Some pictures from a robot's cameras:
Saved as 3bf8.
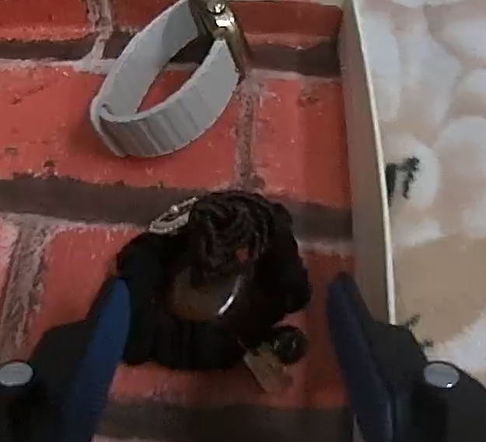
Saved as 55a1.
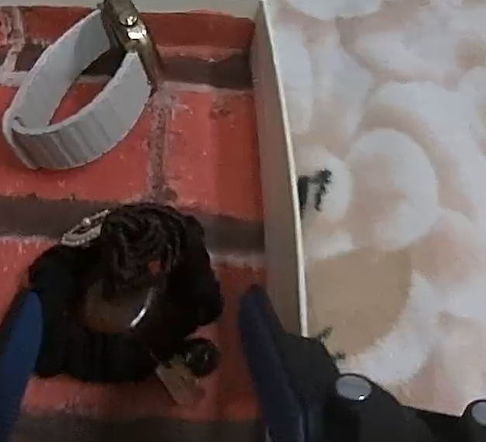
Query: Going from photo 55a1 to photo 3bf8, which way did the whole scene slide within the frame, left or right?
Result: right
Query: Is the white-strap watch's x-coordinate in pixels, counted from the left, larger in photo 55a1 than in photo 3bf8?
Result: no
